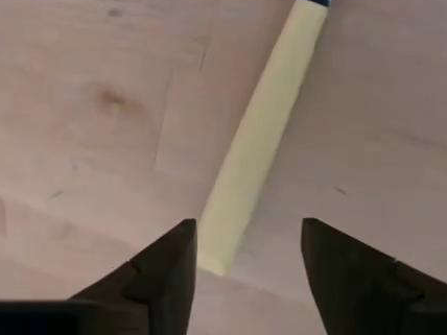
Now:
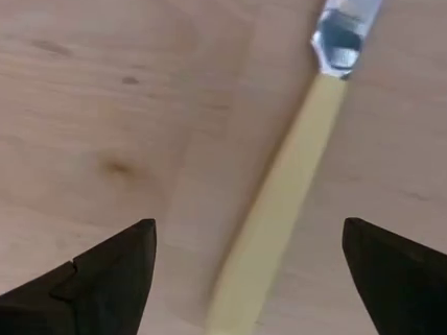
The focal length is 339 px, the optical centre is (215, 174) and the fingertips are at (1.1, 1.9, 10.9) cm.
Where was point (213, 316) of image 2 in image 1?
[204, 238]
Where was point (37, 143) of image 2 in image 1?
[44, 74]
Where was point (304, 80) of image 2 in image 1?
[283, 6]
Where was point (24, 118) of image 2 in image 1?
[31, 50]
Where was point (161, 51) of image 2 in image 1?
out of view
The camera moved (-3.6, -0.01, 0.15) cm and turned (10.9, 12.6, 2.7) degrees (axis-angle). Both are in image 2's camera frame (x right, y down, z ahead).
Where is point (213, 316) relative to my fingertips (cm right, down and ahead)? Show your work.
In image 1: (204, 238)
Lens distortion: small
Without the rotation = (204, 238) rotated by (-10.9, -12.6, -2.7) degrees = (129, 314)
Parallax in x = 129 - 213 = -84 px
Pixels from centre = 129 - 215 = -86 px
Depth = (focal length × move right - pixels from centre × move ahead) / parallax = (339 × (-3.6) - (-86) × 0.15) / (-84) = (-1220.4 - (-12.9)) / (-84) = -1207.5 / (-84) = 14.4 cm
Right of the camera = (x - centre x) × depth / focal length = (213 - 215) × 14.4 / 339 = -0.1 cm
Down from the camera = (y - centre y) × depth / focal length = (316 - 174) × 14.4 / 339 = 6.0 cm
From the fingertips = (right, down, depth) - fingertips = (-0.1, 6.0, 14.4) - (1.1, 1.9, 10.9) = (-1.2, 4.1, 3.5) cm
Would the fingertips close on that exact spot? no
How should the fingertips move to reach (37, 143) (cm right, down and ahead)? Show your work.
In image 1: (44, 74)
Lens distortion: small
Without the rotation = (44, 74) rotated by (-10.9, -12.6, -2.7) degrees = (-58, 142)
Parallax in x = -58 - 37 = -95 px
Pixels from centre = -58 - 215 = -273 px
Depth = (focal length × move right - pixels from centre × move ahead) / parallax = (339 × (-3.6) - (-273) × 0.15) / (-95) = (-1220.4 - (-40.95)) / (-95) = -1179.45 / (-95) = 12.4 cm
Right of the camera = (x - centre x) × depth / focal length = (37 - 215) × 12.4 / 339 = -6.5 cm
Down from the camera = (y - centre y) × depth / focal length = (143 - 174) × 12.4 / 339 = -1.1 cm
From the fingertips = (right, down, depth) - fingertips = (-6.5, -1.1, 12.4) - (1.1, 1.9, 10.9) = (-7.6, -3.0, 1.5) cm
Would the fingertips close on that exact spot? no
